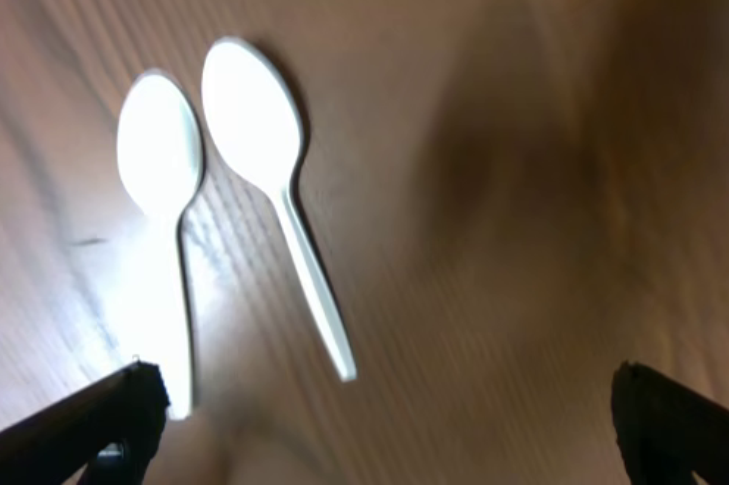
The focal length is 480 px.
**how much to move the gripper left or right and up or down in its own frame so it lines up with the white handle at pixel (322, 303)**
Left 2.9 cm, down 6.9 cm

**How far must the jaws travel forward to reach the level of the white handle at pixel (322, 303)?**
Approx. 12.5 cm

